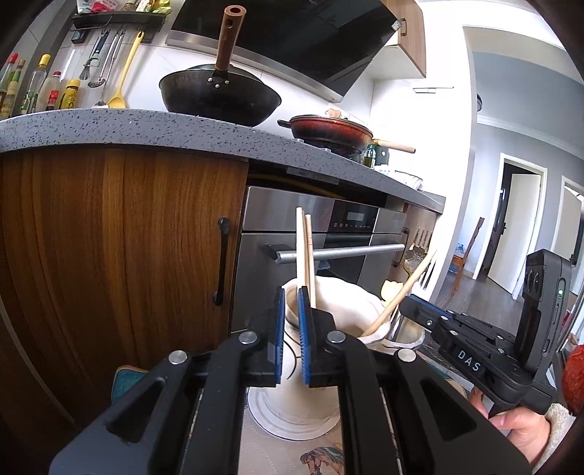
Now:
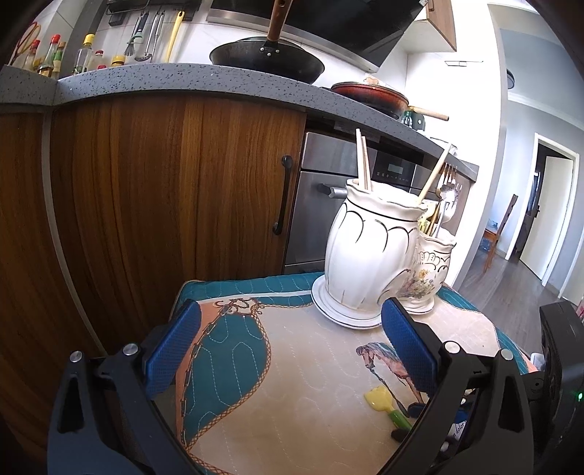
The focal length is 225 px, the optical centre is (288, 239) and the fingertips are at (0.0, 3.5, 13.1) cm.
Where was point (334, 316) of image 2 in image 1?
[276, 431]
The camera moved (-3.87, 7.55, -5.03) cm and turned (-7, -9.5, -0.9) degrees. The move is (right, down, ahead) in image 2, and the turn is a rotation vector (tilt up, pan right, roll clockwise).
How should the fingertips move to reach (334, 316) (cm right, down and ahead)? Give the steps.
Same point in image 1: (276, 431)
Lens distortion: too large to triangulate
Estimated depth ≈ 22.5 cm
Right of the camera ≈ 4.9 cm
Down from the camera ≈ 8.1 cm
From the fingertips = (right, down, depth) - fingertips = (4.9, 8.1, 22.5) - (0.0, 3.5, 13.1) = (4.9, 4.6, 9.4) cm
Between the fingers? no
